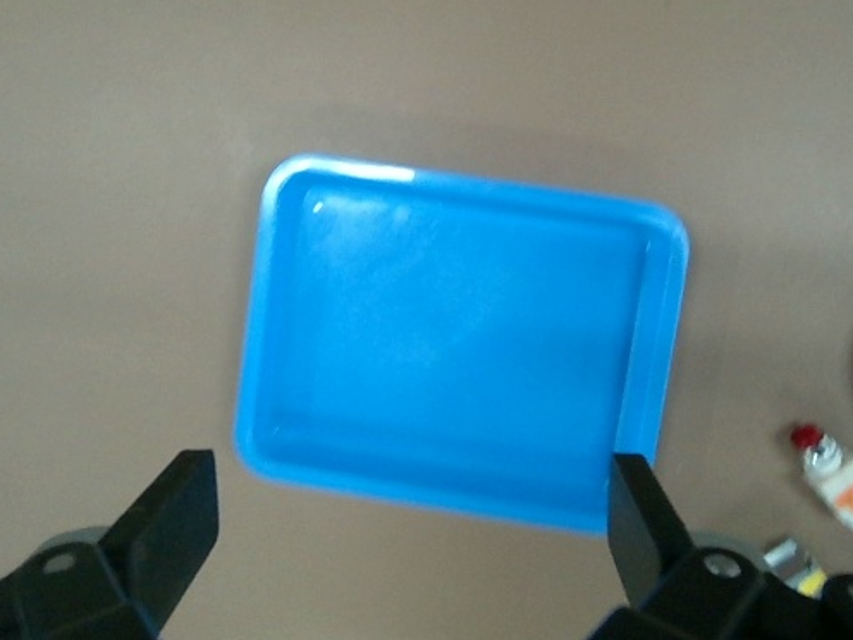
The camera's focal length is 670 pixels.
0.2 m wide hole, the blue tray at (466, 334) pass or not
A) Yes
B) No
B

